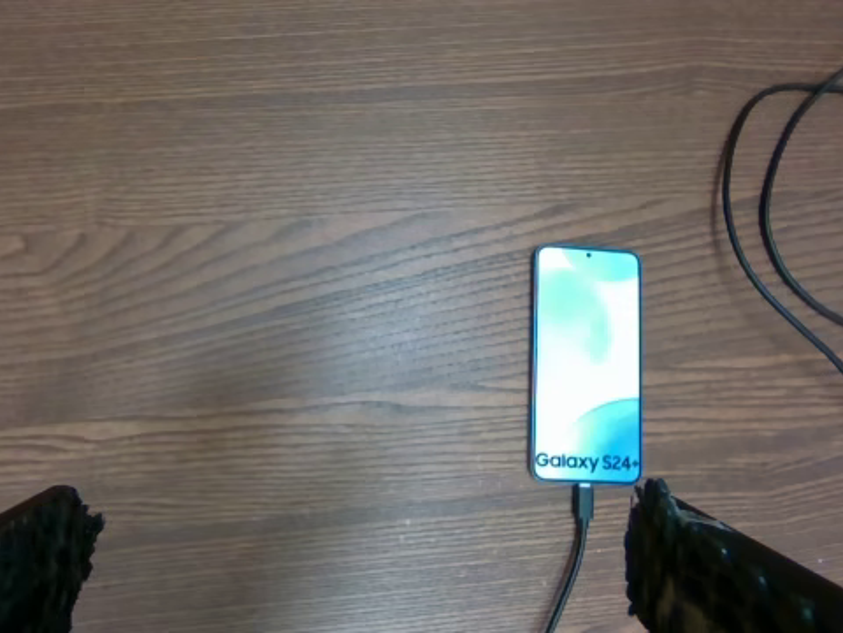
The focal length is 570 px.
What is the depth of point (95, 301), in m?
0.368
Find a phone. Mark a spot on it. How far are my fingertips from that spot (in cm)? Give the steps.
Where the fingertips would meet: pixel (361, 519), depth ≈ 9.5 cm
Phone: pixel (585, 412), depth ≈ 37.9 cm
Ahead = object depth - fingertip depth = 37.9 - 9.5 = 28.4 cm
Right of the fingertips ≈ 14.7 cm
Down from the fingertips ≈ 2.9 cm
Total distance = √(ahead² + right² + down²) = √(28.4² + 14.7² + 2.9²) = 32.1 cm
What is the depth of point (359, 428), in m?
0.373
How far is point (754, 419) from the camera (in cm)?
39.7
